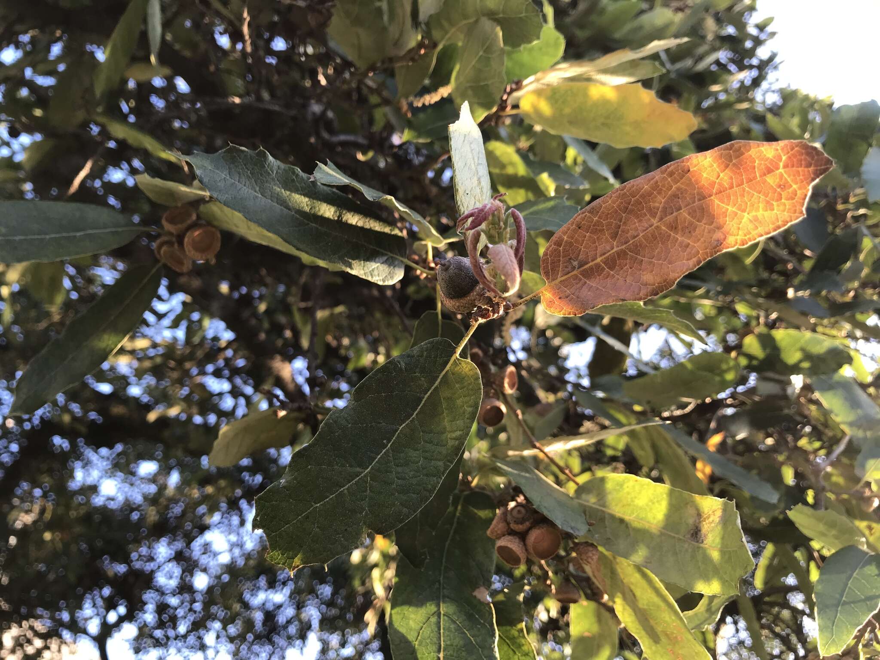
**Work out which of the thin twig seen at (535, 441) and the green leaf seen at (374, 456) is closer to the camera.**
the green leaf

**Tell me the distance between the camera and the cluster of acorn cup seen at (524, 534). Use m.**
0.227 meters

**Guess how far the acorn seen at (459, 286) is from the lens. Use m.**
0.170 meters

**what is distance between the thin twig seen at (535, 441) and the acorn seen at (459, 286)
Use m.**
0.106 meters

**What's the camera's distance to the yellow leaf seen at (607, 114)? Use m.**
0.246 meters

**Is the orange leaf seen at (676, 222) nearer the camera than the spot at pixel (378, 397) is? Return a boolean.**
true

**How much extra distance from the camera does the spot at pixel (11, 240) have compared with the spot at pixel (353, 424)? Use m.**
0.046 meters

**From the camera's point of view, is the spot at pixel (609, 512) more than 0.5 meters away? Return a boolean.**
false

